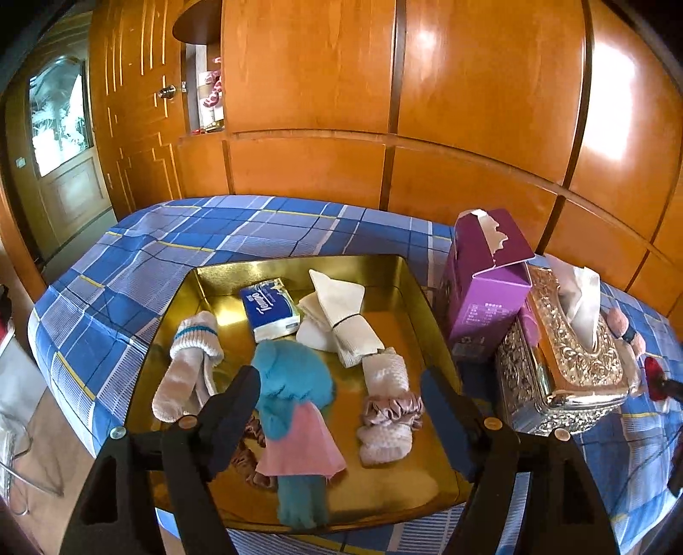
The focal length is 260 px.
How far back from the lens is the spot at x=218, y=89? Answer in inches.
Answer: Along the camera's viewing axis, the spot at x=218, y=89 is 21.0 inches out.
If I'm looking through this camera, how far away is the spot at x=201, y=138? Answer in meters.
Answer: Along the camera's viewing axis, the spot at x=201, y=138 is 0.525 meters out.
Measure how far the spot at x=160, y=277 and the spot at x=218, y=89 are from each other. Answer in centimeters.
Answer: Between the spot at x=160, y=277 and the spot at x=218, y=89, the distance is 61.6 centimeters.
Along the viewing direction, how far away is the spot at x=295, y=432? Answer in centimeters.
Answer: The spot at x=295, y=432 has a depth from the camera of 15.8 centimeters.
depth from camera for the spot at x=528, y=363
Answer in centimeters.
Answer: The spot at x=528, y=363 is at a depth of 17.0 centimeters.
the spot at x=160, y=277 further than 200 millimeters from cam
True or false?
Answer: true
